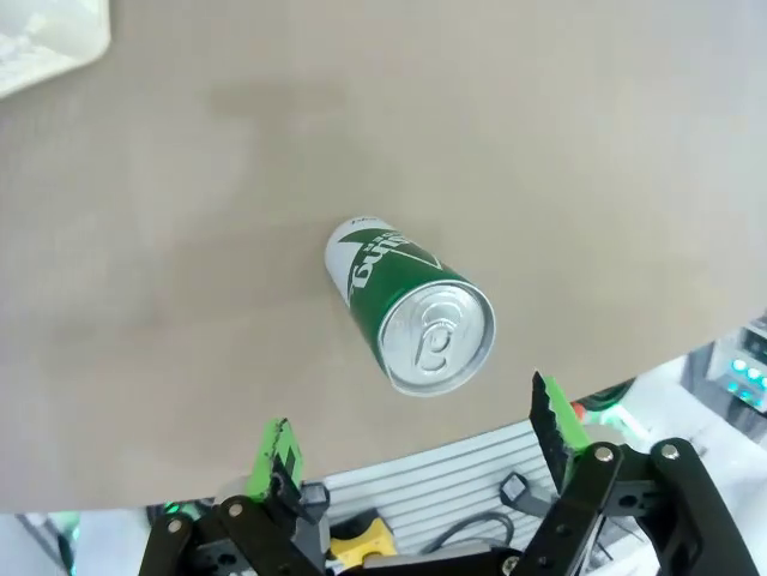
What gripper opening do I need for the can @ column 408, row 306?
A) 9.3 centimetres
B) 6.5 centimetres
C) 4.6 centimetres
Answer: C
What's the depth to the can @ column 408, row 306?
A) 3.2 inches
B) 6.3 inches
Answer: B
